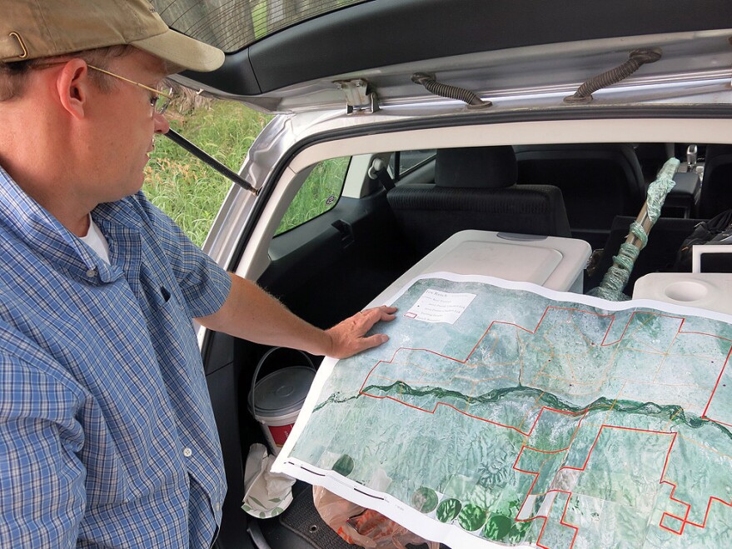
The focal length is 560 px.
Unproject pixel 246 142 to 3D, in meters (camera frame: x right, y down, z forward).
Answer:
(-0.74, -0.82, 3.44)

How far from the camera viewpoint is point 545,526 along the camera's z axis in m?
0.72

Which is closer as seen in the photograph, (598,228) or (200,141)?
(598,228)

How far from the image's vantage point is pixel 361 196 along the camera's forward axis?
2.00 meters

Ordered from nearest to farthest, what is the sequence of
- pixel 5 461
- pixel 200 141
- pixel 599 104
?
pixel 5 461 → pixel 599 104 → pixel 200 141

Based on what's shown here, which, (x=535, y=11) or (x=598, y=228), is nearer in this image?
(x=535, y=11)

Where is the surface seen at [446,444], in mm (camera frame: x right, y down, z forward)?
(126, 265, 868)

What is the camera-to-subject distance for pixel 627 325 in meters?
0.91

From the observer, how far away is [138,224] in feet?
2.98

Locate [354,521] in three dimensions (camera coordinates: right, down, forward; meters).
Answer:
(-0.02, 0.48, 1.08)

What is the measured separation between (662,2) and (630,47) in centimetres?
13

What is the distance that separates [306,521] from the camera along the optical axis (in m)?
1.37

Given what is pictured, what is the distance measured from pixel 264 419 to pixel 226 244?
46 cm

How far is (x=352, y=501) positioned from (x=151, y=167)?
301 cm

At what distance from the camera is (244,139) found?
3.46 m

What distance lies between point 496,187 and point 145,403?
115 cm

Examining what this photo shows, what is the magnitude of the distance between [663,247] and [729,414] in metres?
1.24

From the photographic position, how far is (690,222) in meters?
1.79

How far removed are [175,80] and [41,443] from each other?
0.70 m

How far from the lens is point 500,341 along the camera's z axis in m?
0.98

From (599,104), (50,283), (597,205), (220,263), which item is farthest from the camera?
(597,205)

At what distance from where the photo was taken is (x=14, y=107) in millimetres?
669

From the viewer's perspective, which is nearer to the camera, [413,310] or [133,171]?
[133,171]
